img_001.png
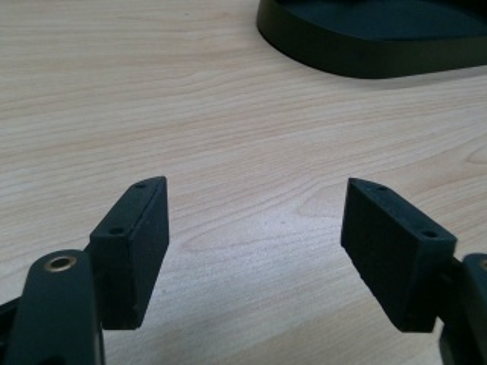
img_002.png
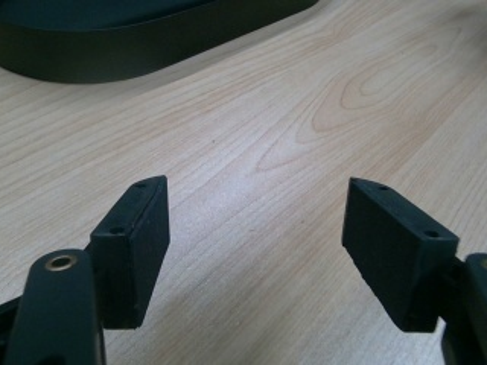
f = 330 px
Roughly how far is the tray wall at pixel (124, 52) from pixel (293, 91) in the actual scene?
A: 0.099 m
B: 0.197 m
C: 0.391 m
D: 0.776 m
A

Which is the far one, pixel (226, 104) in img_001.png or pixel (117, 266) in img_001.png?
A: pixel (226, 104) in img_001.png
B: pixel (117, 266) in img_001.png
A

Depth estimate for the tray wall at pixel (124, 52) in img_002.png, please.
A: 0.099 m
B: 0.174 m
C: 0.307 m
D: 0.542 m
B

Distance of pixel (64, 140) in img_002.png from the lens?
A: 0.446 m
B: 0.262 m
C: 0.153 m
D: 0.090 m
C

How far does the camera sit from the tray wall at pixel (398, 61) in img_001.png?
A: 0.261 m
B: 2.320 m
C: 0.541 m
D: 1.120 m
A

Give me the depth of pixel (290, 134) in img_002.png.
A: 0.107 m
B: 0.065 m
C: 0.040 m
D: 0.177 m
D

